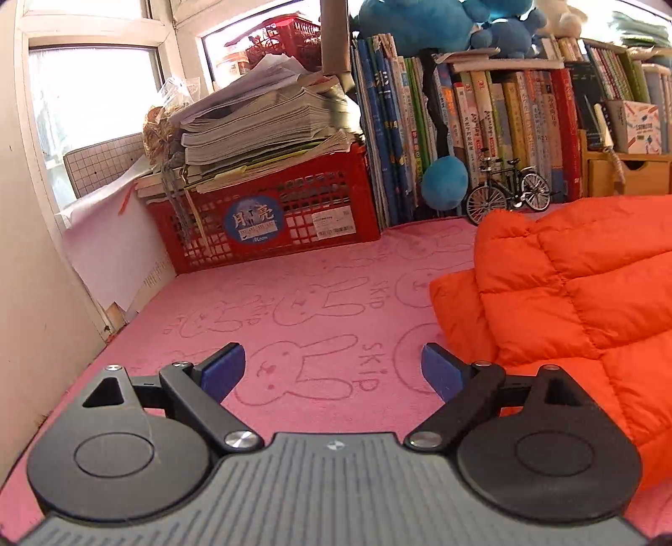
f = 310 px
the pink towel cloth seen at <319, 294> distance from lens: 34.3 cm
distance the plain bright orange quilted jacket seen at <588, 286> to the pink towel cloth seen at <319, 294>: 26.3 cm
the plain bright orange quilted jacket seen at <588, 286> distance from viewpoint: 13.4 cm
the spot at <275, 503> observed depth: 4.3 cm
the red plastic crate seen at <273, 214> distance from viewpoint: 45.9 cm
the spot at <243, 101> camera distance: 36.6 cm
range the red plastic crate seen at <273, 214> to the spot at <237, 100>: 17.8 cm
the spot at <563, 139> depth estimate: 37.2 cm
